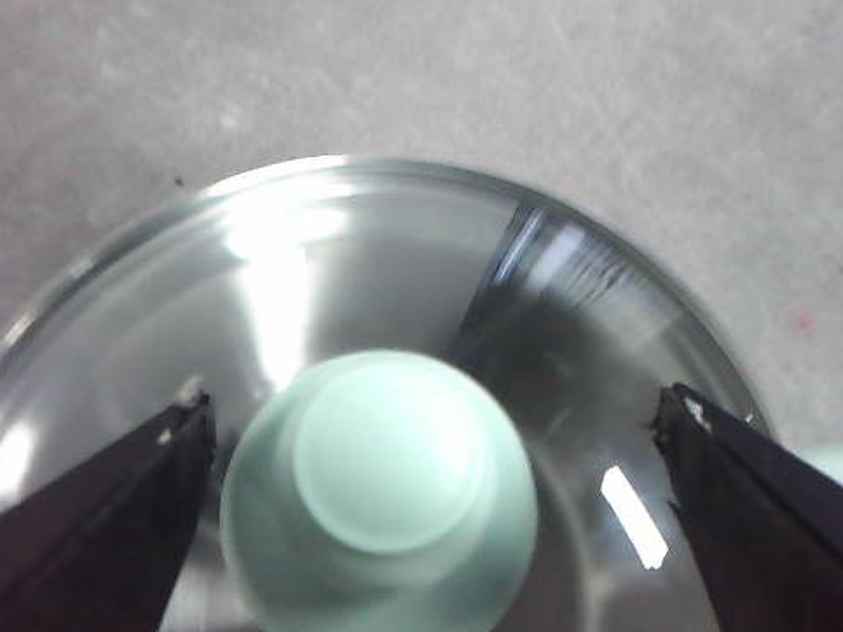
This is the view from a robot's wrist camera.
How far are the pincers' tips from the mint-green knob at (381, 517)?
2 centimetres
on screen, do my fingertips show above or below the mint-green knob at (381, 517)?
above
